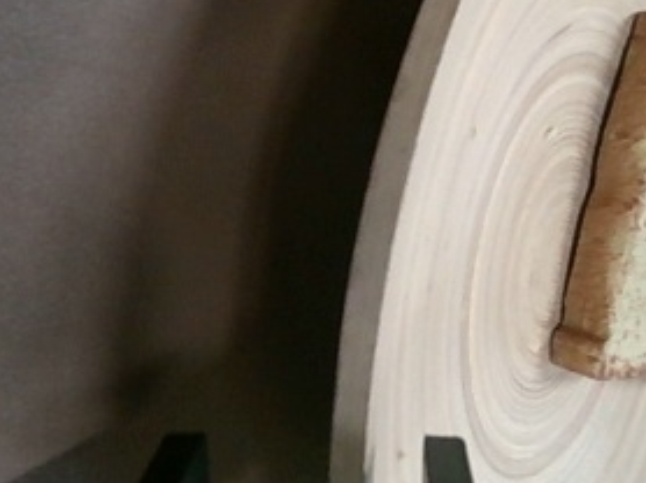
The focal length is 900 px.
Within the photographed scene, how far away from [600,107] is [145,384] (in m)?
0.178

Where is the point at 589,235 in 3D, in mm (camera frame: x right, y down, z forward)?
(84, -2, 279)

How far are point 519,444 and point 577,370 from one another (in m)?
0.030

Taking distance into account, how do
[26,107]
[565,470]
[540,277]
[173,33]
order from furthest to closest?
[565,470] → [540,277] → [173,33] → [26,107]

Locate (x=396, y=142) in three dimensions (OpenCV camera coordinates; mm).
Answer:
(12, -16, 146)

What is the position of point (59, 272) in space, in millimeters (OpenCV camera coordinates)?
(-43, 5, 150)

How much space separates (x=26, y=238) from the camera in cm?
14.4

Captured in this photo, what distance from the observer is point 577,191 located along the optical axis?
27.9 cm

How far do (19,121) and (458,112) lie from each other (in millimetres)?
92

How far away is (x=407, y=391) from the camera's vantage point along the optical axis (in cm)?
19.7

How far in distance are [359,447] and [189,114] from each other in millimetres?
67

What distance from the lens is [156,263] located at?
0.547 ft

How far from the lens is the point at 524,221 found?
252mm

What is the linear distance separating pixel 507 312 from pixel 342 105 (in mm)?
87

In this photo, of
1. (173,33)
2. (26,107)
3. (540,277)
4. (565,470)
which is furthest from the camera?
(565,470)

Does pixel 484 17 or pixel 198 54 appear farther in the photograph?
pixel 484 17

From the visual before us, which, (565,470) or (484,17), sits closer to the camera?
(484,17)

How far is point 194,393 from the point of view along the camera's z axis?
18.0 cm

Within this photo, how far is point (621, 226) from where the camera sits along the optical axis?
0.899 ft

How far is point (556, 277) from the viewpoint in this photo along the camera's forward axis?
0.280 metres

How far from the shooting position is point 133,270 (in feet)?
0.533

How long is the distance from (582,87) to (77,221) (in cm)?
17.1

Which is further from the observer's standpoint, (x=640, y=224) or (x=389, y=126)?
(x=640, y=224)
